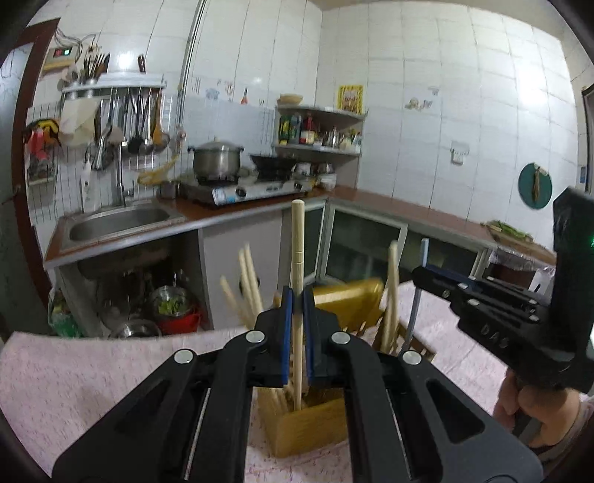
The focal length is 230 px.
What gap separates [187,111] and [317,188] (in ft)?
3.535

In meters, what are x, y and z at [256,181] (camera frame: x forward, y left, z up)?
(1.210, 0.219, 0.303)

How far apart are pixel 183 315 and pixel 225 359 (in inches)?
39.77

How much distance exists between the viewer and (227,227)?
3.223 feet

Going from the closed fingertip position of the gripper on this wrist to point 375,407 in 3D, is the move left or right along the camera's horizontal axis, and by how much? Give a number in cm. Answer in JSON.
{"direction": "right", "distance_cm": 2.1}

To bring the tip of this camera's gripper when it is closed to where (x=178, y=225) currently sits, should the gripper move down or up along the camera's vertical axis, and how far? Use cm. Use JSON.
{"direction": "up", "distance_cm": 7.6}

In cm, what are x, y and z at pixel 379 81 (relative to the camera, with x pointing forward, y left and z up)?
(152.9, -70.2, 131.3)

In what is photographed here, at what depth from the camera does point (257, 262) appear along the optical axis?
124.2 cm

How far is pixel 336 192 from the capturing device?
1644 millimetres

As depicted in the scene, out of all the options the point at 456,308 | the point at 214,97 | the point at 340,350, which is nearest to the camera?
the point at 340,350

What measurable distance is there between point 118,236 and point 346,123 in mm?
1844

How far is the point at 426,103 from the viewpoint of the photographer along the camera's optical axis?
1.358m

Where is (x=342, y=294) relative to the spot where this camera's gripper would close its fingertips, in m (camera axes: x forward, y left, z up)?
(0.067, -0.041, -0.017)

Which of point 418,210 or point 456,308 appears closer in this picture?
point 456,308

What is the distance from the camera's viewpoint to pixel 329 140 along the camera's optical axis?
66.53 inches

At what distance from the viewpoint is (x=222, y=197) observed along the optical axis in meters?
0.927

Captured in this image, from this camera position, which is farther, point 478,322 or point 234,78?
point 234,78

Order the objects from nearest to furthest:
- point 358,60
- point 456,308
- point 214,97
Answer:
point 456,308, point 214,97, point 358,60

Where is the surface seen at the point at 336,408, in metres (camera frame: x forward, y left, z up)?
(0.131, -0.029, -0.124)

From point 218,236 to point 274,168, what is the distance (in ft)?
1.946

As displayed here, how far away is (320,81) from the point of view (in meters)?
1.852

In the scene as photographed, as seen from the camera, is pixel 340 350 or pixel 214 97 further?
pixel 214 97

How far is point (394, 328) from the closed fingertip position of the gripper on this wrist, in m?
0.145

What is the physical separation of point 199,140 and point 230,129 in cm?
25.8

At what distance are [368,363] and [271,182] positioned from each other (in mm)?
1161

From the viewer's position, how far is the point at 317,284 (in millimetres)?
1690

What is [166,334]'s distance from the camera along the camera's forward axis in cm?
88.4
